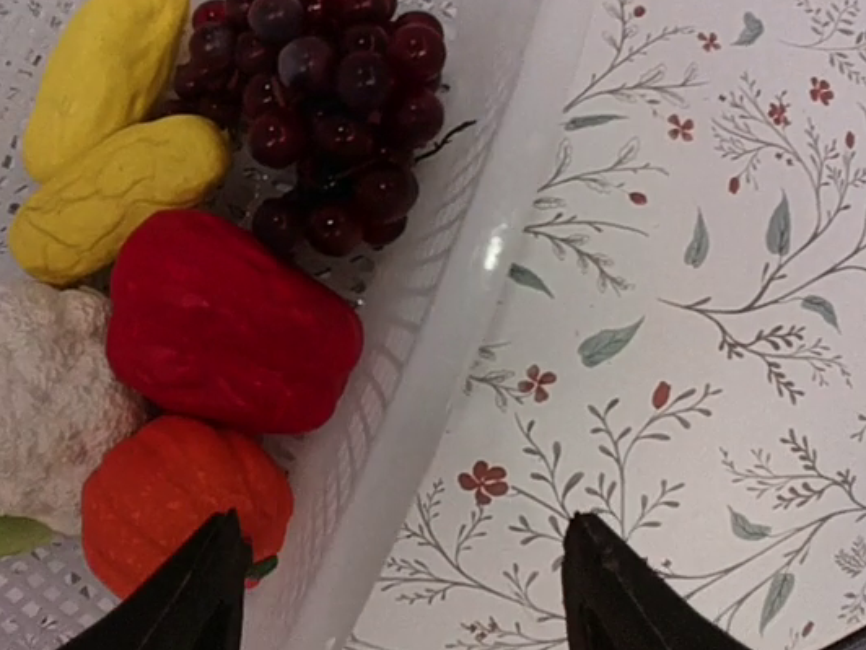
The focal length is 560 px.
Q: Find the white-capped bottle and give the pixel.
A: Not in frame.
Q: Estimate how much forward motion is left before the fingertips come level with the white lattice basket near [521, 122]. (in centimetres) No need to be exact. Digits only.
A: 18
